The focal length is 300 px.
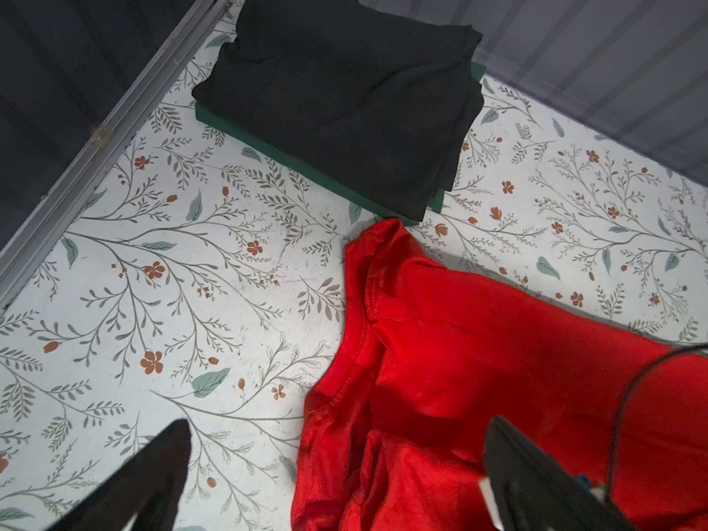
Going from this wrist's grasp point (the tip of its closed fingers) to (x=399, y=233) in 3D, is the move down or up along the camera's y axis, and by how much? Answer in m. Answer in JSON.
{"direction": "up", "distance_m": 0.081}

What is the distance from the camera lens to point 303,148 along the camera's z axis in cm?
28.6

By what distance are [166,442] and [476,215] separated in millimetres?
350

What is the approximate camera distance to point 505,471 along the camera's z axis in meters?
0.086

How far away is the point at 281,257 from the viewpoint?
0.957ft

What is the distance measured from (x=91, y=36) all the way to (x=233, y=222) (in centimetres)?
22.9

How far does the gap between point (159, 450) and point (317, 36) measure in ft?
1.164

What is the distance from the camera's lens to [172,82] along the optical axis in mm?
314

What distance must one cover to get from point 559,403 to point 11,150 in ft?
1.840

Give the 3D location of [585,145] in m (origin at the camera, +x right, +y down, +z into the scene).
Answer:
(0.307, -0.150, 0.418)

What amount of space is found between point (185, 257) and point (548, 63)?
499 mm

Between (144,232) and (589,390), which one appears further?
(589,390)

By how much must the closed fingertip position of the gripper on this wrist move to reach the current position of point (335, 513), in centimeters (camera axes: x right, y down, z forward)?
(-0.8, 12.3, 12.9)

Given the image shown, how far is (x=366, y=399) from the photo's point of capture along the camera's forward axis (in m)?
0.263

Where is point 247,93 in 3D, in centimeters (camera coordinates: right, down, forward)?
(-10.4, -15.5, 28.2)

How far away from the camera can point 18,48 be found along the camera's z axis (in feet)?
0.766

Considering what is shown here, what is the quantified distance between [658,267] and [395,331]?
35.9 cm

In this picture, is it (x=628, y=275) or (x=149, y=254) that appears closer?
(x=149, y=254)

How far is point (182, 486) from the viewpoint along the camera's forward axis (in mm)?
87

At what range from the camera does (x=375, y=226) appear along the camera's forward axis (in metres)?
0.306

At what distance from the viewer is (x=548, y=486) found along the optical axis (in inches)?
2.77

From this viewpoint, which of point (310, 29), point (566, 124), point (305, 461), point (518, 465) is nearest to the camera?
point (518, 465)

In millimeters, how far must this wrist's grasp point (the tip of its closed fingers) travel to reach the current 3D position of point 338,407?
175

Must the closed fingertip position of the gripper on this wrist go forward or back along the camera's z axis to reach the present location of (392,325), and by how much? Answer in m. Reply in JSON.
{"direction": "forward", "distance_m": 0.178}

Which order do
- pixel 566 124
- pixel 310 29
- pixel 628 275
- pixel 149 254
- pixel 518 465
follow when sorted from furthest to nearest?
pixel 566 124 > pixel 628 275 > pixel 310 29 > pixel 149 254 > pixel 518 465

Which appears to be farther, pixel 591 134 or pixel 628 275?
pixel 591 134

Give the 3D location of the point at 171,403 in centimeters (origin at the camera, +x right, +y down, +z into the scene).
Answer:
(-15.3, 10.7, 24.0)
